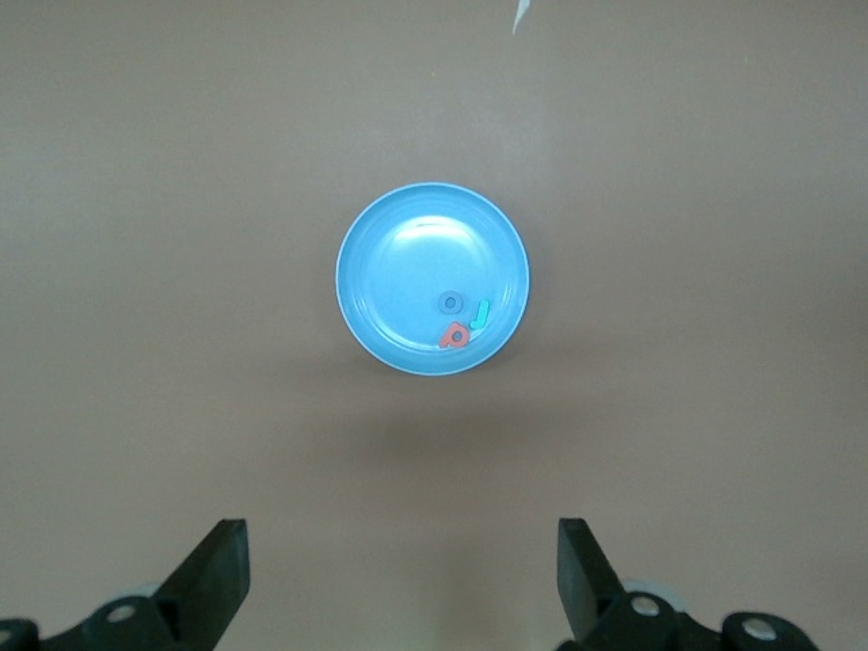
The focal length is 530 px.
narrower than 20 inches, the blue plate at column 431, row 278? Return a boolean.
true
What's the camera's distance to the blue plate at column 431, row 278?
I'd say 21.9 inches.
